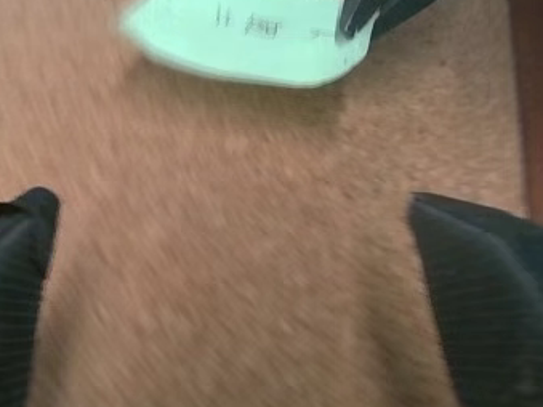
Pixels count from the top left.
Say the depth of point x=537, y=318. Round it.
7 cm
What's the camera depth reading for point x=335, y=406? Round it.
12 cm
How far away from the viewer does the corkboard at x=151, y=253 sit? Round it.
14 cm
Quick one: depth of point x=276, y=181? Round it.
16 cm
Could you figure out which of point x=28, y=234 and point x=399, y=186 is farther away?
point x=399, y=186
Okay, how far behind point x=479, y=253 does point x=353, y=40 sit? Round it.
7 cm
